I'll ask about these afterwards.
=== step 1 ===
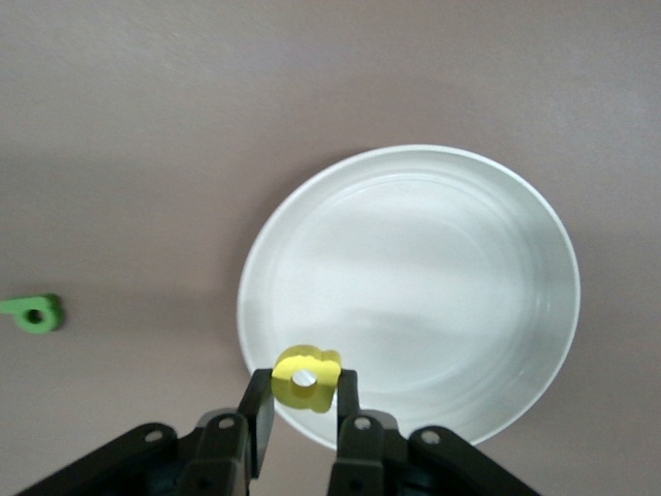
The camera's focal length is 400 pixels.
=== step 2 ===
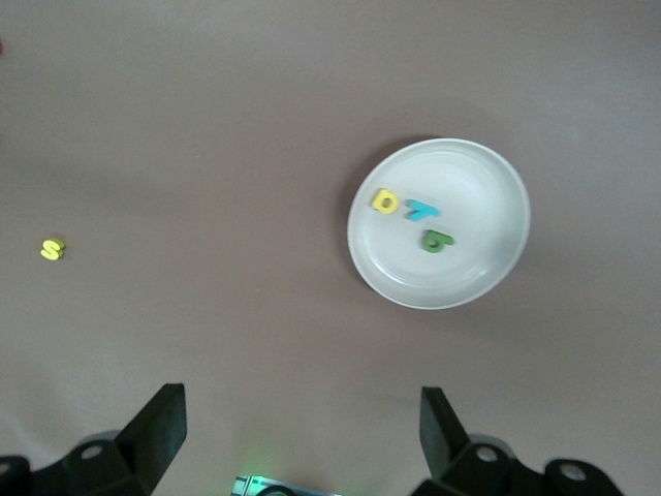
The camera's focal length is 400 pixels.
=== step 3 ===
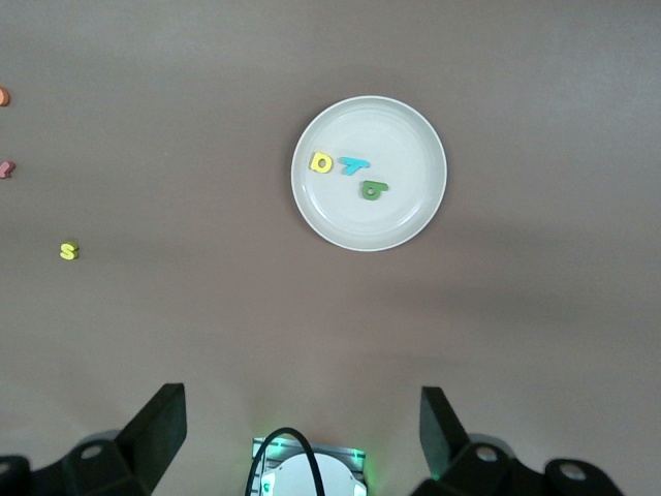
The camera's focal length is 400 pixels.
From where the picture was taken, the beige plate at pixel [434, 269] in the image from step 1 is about 9.7in away.
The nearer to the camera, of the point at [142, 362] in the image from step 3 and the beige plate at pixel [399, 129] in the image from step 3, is the beige plate at pixel [399, 129] in the image from step 3.
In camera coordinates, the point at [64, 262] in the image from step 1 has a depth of 9.6in.
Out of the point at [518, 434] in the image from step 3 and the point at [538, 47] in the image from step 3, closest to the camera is the point at [538, 47] in the image from step 3.
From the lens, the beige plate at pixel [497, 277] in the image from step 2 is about 18.3in away.
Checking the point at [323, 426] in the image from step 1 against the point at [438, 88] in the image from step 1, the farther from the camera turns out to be the point at [323, 426] in the image from step 1.
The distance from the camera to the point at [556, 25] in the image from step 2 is 15.2in.
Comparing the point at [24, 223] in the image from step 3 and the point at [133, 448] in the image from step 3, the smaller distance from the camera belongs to the point at [133, 448] in the image from step 3.
